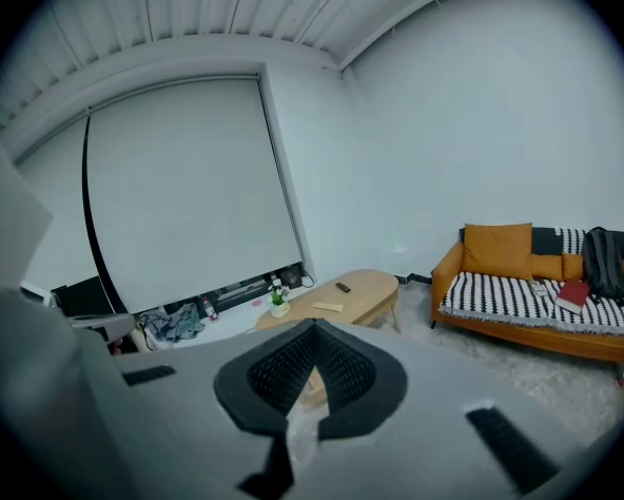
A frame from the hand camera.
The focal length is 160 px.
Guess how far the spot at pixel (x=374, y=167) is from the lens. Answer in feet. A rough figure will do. Depth: 5 feet.
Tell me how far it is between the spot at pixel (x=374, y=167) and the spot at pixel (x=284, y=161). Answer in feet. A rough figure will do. Roughly 3 feet in a straight line.
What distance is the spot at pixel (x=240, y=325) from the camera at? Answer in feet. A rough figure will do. 4 feet from the camera.
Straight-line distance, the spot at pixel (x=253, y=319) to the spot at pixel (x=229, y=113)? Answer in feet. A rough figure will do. Around 6 feet.
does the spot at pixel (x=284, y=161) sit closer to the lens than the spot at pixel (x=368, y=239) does yes
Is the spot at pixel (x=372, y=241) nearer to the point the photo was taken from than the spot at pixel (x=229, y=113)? no
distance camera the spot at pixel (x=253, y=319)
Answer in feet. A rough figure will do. Around 4 feet.
